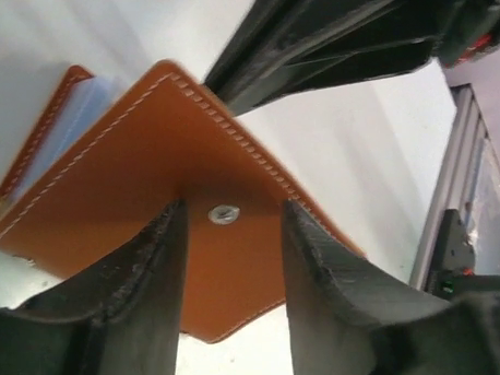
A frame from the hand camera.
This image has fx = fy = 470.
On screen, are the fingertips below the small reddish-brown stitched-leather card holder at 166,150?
Yes.

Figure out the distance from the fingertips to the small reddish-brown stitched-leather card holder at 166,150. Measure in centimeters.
3.0 centimeters.

